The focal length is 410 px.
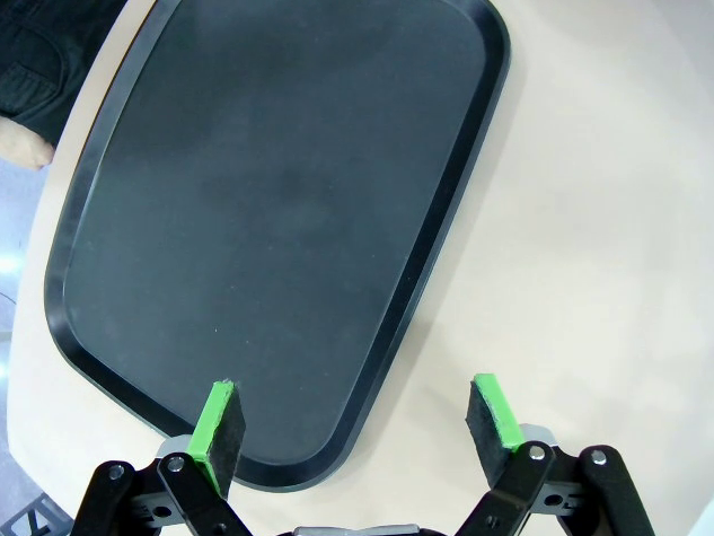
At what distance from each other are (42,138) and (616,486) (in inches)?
21.17

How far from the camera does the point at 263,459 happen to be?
0.770ft

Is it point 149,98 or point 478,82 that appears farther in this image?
point 149,98

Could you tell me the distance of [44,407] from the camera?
0.277m

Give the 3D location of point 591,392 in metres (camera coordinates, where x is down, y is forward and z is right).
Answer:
(0.072, 0.205, 0.138)

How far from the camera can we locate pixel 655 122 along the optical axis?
7.83 inches

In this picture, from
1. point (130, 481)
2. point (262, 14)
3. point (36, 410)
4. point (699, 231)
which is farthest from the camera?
point (36, 410)

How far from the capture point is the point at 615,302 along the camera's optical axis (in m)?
0.204

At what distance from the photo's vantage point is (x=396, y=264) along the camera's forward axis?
0.223 metres

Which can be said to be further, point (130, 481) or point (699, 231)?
point (699, 231)

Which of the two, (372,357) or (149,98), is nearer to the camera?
(372,357)

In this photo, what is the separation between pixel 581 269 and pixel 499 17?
0.157 m

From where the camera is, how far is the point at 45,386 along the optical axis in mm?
276

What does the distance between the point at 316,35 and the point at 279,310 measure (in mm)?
177

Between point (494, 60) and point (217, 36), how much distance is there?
189 millimetres

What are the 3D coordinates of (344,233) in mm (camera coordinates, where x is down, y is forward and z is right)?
(-20, 229, -7)

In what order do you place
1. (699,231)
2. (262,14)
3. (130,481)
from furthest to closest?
(262,14) → (699,231) → (130,481)

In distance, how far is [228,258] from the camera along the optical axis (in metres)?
0.241

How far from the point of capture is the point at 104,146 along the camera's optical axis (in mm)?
262

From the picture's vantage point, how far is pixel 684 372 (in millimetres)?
193

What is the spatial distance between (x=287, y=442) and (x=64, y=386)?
0.676 feet

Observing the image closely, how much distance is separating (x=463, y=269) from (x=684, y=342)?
155 mm

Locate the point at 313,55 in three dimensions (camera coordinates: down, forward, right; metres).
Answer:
(-0.135, 0.235, -0.028)
